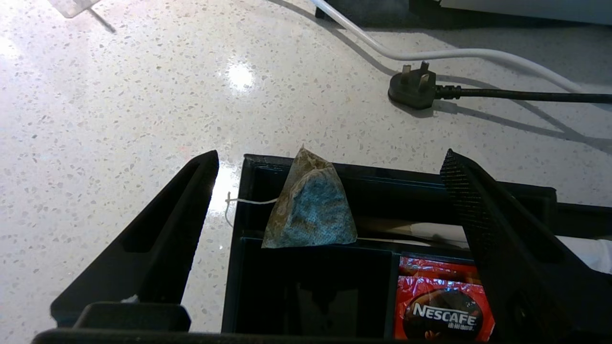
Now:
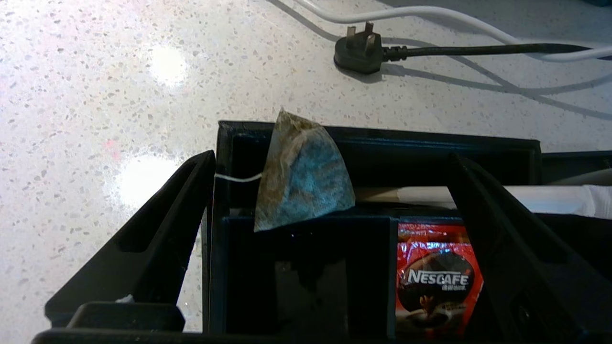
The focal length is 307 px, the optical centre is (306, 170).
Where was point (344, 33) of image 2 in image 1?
[400, 69]
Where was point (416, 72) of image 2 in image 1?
[470, 111]
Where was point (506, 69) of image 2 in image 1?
[571, 115]
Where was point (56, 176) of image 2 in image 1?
[140, 170]
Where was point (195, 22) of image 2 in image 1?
[267, 50]
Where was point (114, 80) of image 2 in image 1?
[195, 95]
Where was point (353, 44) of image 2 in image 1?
[407, 80]
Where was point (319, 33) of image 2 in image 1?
[377, 66]
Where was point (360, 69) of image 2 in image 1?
[412, 104]
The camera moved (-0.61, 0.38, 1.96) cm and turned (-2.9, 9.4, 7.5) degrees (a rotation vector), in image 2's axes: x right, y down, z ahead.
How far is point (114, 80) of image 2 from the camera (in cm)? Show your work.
Same point in image 1: (195, 95)
Lens distortion: small
With the camera's turn undone = (195, 95) rotated by (2.9, -9.4, -7.5) degrees = (121, 92)
Shift in y = 92 - 80 = 12 px
Pixels from centre = 92 - 170 = -78 px
Depth = (focal length · move down - pixels from centre · move ahead) / shift = (307 · 0.38 - (-78) · 1.96) / 12 = (116.66 - (-152.88)) / 12 = 269.54 / 12 = 22.5 cm
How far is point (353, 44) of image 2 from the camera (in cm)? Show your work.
Same point in image 1: (407, 80)
Lens distortion: small
With the camera's turn undone = (407, 80) rotated by (2.9, -9.4, -7.5) degrees = (342, 57)
Shift in y = 57 - 44 = 13 px
Pixels from centre = 57 - 170 = -113 px
Depth = (focal length · move down - pixels from centre · move ahead) / shift = (307 · 0.38 - (-113) · 1.96) / 13 = (116.66 - (-221.48)) / 13 = 338.14 / 13 = 26.0 cm
